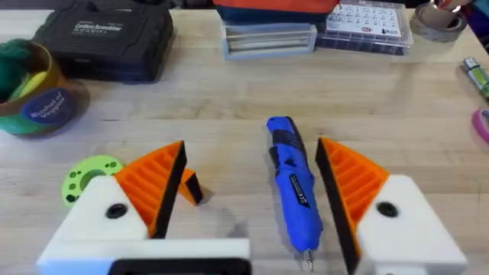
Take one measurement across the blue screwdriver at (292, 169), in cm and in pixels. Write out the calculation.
Physical size ≈ 20.6 cm
Edge pixels: (280, 117), (312, 256)
Size in the image = √((312 - 280)² + (256 - 117)²) = 143 px
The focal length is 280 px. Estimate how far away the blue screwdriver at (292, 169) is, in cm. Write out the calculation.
Distance = focal length · physical size / size in the image = 280 · 20.6 / 143 = 40.3 cm
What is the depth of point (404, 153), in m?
0.45
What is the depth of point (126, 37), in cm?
51.0
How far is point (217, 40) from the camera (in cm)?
59.5
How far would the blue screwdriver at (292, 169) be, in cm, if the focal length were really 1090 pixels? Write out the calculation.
Distance = focal length · physical size / size in the image = 1090 · 20.6 / 143 = 157.0 cm
